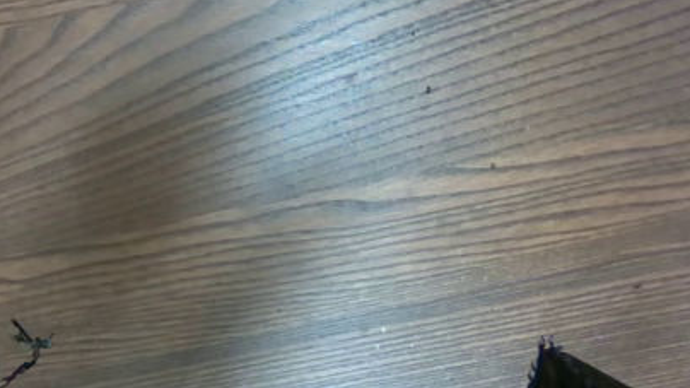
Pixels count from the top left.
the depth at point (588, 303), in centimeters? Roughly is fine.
34 centimeters.
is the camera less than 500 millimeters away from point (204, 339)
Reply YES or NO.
YES.
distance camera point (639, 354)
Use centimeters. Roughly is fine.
35 centimeters.
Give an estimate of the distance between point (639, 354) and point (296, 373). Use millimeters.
204 millimeters.
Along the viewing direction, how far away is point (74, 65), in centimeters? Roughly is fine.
28 centimeters.
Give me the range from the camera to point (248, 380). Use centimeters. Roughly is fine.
32 centimeters.
